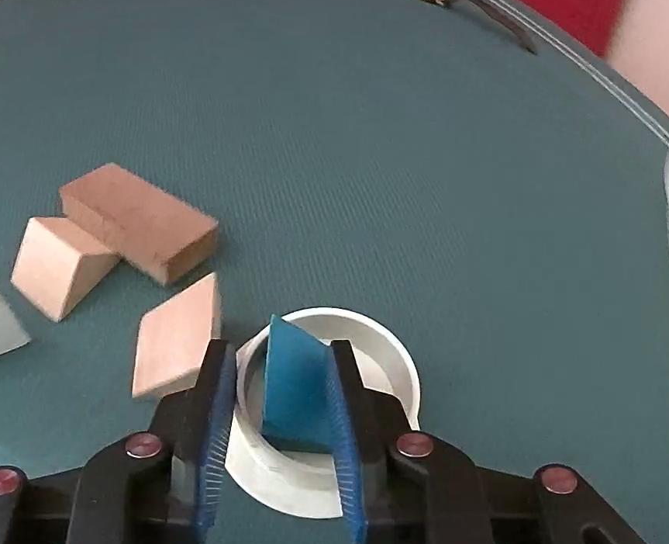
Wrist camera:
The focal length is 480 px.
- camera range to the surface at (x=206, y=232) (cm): 16.1
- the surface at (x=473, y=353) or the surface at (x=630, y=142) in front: surface at (x=473, y=353)
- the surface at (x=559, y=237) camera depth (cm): 20.6
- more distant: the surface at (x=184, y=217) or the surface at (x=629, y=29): surface at (x=629, y=29)
